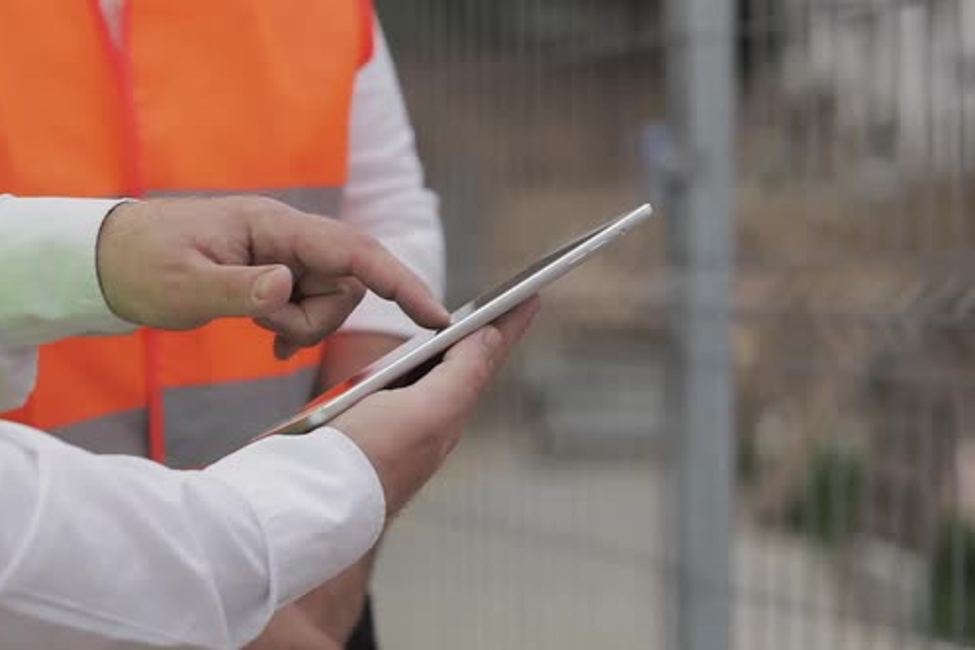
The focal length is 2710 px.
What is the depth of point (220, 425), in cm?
182.8
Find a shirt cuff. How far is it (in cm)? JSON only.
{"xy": [312, 508], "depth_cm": 134.3}
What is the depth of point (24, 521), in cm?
125.6
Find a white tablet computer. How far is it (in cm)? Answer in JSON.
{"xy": [457, 331], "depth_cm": 147.4}
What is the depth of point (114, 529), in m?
1.284
